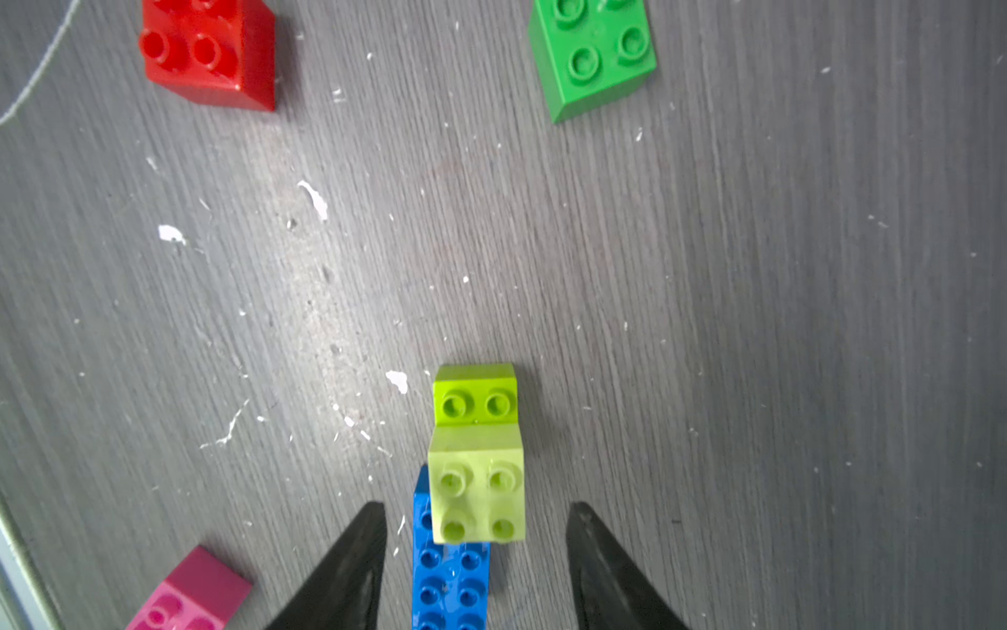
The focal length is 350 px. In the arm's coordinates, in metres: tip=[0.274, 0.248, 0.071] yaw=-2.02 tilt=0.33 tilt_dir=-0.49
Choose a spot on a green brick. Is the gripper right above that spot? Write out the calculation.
Green brick: at (477, 453)
Where the gripper would land: (491, 480)
Offset right in the picture ≈ -0.005 m
Offset up in the picture ≈ 0.008 m
Picture right, in the arm's axes = (cos(yaw), sin(yaw)) = (cos(-2.02), sin(-2.02)) = (-0.434, -0.901)
Picture up, in the arm's axes = (-sin(yaw), cos(yaw)) = (0.901, -0.434)
Move = offset right × picture right + offset up × picture up = -0.005 × (-0.434, -0.901) + 0.008 × (0.901, -0.434) = (0.009, 0.001) m
New position = tip + move = (0.274, 0.248) + (0.009, 0.001) = (0.283, 0.249) m
Distance to move = √(0.009² + 0.001²) = 0.009 m
Lined up (within 0.02 m)? 0.009 < 0.02, so yes
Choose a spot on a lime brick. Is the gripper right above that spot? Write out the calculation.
Lime brick: at (473, 390)
Where the gripper would land: (491, 480)
Offset right in the picture ≈ -0.007 m
Offset up in the picture ≈ 0.021 m
Picture right, in the arm's axes = (cos(yaw), sin(yaw)) = (cos(-2.02), sin(-2.02)) = (-0.434, -0.901)
Picture up, in the arm's axes = (-sin(yaw), cos(yaw)) = (0.901, -0.434)
Move = offset right × picture right + offset up × picture up = -0.007 × (-0.434, -0.901) + 0.021 × (0.901, -0.434) = (0.022, -0.003) m
New position = tip + move = (0.274, 0.248) + (0.022, -0.003) = (0.296, 0.245) m
Distance to move = √(0.022² + (-0.003)²) = 0.022 m
Lined up (within 0.02 m)? 0.022 ≥ 0.02, so no
